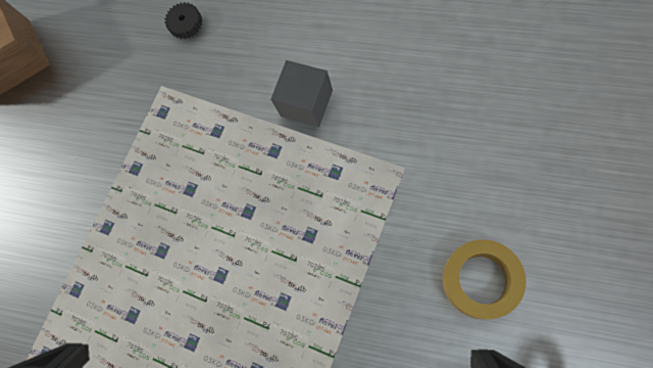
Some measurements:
1. the block at (302, 93) further than 60 cm from cam
[1] Yes
[2] No
2
2. Camera distance of the gear at (183, 20)?
[1] 94 cm
[2] 63 cm
[3] 42 cm
3
3. Let me check the distance from the block at (302, 93) to the gear at (183, 20).
[1] 14 cm
[2] 46 cm
[3] 31 cm
[4] 20 cm
1
4. Tell me the distance from the camera to the spot at pixel (390, 149).
[1] 37 cm
[2] 15 cm
[3] 59 cm
[4] 24 cm
1
5. What's the spatial distance between the spot at pixel (268, 140) and the spot at pixel (578, 48)?
[1] 38 cm
[2] 24 cm
2
6. Along the camera's depth axis, how much farther is the spot at pixel (128, 151) than the spot at pixel (575, 176)?
[1] 3 cm
[2] 5 cm
2
7. How far is the spot at pixel (390, 149) away from the spot at pixel (128, 151)?
[1] 2 cm
[2] 10 cm
[3] 21 cm
[4] 4 cm
3
8. camera to the spot at pixel (459, 74) distance pls
[1] 15 cm
[2] 9 cm
[3] 24 cm
[4] 38 cm
4
